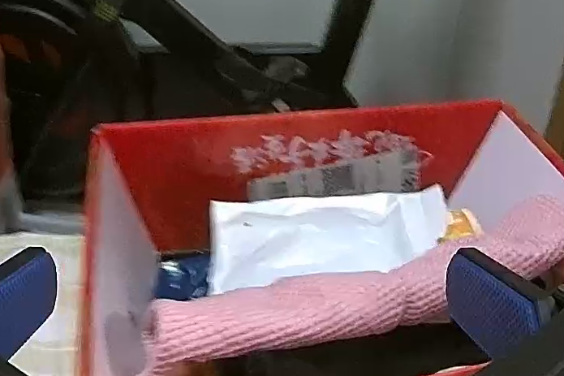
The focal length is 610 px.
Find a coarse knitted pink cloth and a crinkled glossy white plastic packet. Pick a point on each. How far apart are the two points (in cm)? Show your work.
Coarse knitted pink cloth: pixel (341, 304), depth ≈ 27.9 cm
Crinkled glossy white plastic packet: pixel (325, 239), depth ≈ 38.4 cm
Gap across the image ≈ 1.2 cm
Depth gap = 38.4 - 27.9 = 10.5 cm
Total distance = √(gap across the image² + depth gap²) = √(1.2² + 10.5²) = 10.6 cm
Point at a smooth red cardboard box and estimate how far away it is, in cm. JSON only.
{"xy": [170, 165], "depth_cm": 42.3}
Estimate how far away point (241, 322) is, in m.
0.265
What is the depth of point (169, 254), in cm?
45.6
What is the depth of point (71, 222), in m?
1.178
